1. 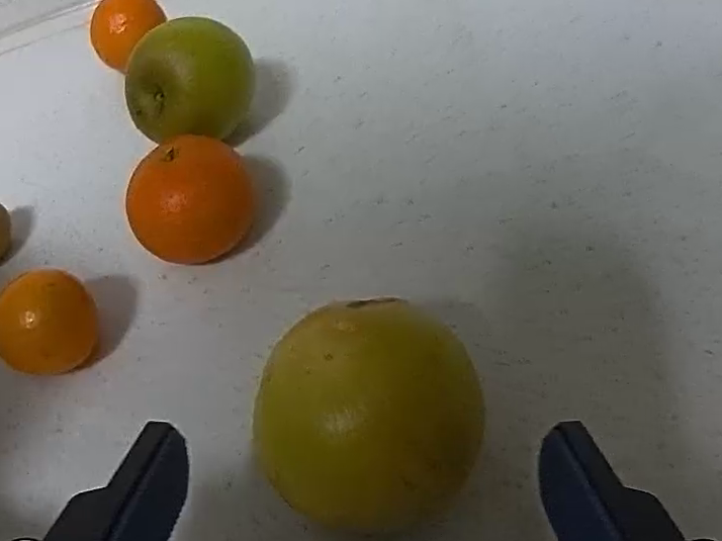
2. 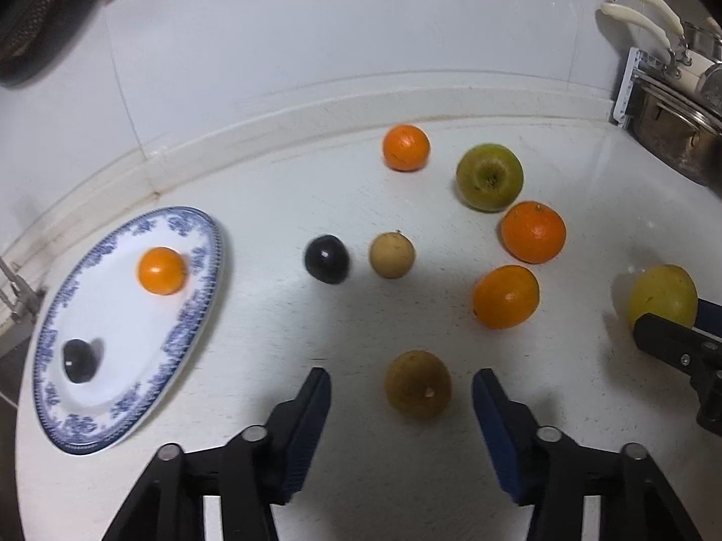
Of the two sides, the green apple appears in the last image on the right.
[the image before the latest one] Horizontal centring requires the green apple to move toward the right.
